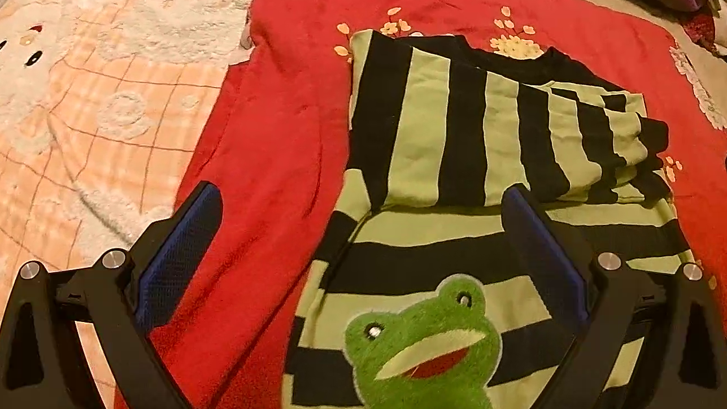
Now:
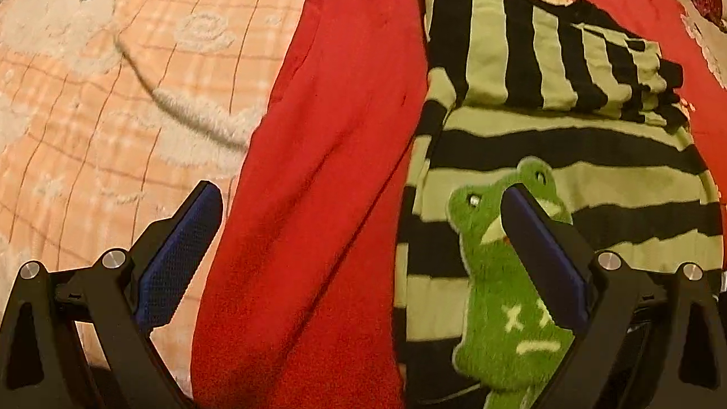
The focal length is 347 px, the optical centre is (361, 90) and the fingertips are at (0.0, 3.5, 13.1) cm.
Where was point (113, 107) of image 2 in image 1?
[44, 193]
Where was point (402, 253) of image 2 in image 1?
[288, 383]
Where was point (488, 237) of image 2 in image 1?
[386, 373]
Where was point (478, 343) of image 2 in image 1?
out of view
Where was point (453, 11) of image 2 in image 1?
[382, 92]
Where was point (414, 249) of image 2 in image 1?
[300, 381]
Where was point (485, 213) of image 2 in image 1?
[384, 348]
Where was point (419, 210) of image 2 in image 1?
[308, 341]
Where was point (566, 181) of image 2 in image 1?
[499, 299]
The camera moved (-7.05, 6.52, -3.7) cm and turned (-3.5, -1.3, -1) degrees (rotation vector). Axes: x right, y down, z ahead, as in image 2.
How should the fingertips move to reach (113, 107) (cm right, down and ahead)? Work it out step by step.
In image 1: (44, 193)
Lens distortion: too large to triangulate
Depth ≈ 26.5 cm
Right of the camera ≈ -23.3 cm
Down from the camera ≈ 1.6 cm
Offset = (right, down, depth) - fingertips = (-23.3, 1.6, 26.5) - (0.0, 3.5, 13.1) = (-23.3, -1.9, 13.4) cm
Between the fingers? no
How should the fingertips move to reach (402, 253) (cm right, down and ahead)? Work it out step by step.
In image 1: (288, 383)
Lens distortion: too large to triangulate
Depth ≈ 20.1 cm
Right of the camera ≈ 2.6 cm
Down from the camera ≈ 10.3 cm
Offset = (right, down, depth) - fingertips = (2.6, 10.3, 20.1) - (0.0, 3.5, 13.1) = (2.6, 6.8, 7.0) cm
Between the fingers? no
